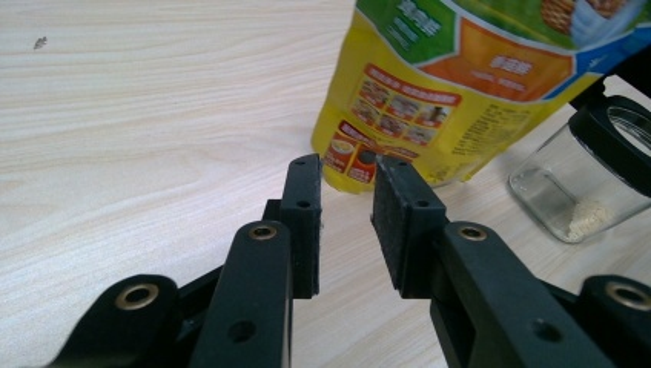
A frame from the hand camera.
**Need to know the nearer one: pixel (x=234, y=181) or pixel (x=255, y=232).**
Pixel (x=255, y=232)

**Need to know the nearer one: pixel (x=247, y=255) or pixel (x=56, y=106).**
Pixel (x=247, y=255)

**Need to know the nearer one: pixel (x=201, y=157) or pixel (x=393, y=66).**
Pixel (x=393, y=66)

